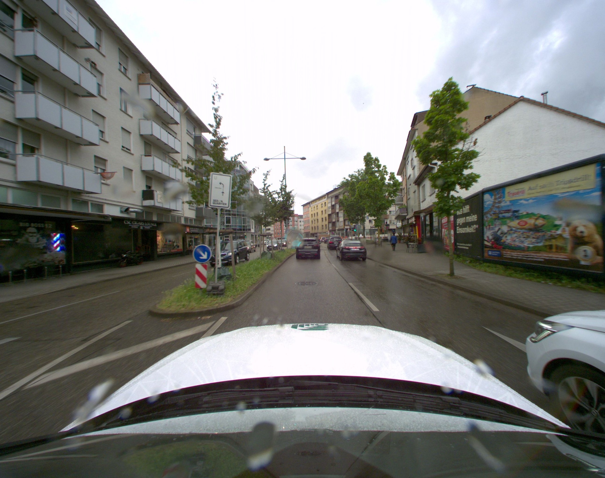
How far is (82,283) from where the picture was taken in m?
9.69

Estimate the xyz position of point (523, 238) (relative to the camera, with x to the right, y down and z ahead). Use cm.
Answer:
(687, 1, 716)

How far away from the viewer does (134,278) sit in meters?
11.1

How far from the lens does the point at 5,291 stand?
27.8 feet

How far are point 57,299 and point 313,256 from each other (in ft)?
40.5

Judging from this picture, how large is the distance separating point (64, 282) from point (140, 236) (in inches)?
619

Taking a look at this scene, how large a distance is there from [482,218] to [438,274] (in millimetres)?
2788

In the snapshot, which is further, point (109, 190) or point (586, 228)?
point (109, 190)

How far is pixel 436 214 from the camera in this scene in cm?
827

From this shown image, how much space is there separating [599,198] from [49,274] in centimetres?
2135

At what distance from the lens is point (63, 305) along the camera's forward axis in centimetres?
605

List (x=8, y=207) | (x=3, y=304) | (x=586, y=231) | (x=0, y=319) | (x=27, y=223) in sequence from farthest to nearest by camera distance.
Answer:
(x=27, y=223)
(x=8, y=207)
(x=3, y=304)
(x=586, y=231)
(x=0, y=319)

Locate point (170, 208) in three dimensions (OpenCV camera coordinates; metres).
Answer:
(-12.10, -2.54, 20.12)

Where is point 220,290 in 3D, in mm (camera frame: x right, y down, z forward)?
(-2064, 1242, 5424)

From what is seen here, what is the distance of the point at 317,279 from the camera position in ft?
26.7

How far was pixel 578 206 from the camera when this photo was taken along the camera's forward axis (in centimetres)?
568

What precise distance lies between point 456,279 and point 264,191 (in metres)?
10.2

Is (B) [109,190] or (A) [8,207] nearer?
(A) [8,207]

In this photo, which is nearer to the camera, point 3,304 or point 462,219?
point 3,304

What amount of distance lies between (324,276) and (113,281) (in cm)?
976

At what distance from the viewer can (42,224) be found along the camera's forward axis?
1124cm

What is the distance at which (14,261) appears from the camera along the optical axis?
1012 cm

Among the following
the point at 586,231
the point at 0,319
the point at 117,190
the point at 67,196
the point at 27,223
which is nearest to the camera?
the point at 0,319
